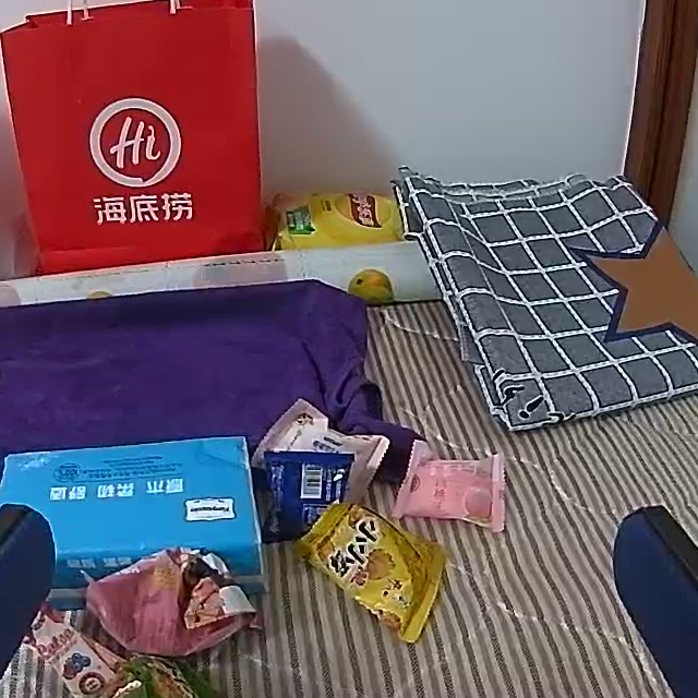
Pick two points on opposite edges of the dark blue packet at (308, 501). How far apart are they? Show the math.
True span ≈ 4.9 cm
Edges: (308, 450), (308, 529)
Apparent span = 529 - 450 = 79 px
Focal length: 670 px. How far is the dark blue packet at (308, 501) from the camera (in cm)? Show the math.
Distance from the camera = focal length * true span / apparent span = 670 * 4.9 / 79 = 41.6 cm
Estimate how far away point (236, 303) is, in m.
0.591
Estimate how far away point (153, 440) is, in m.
0.472
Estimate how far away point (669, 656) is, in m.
0.086
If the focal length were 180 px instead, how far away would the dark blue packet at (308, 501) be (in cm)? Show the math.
Distance from the camera = focal length * true span / apparent span = 180 * 4.9 / 79 = 11.2 cm
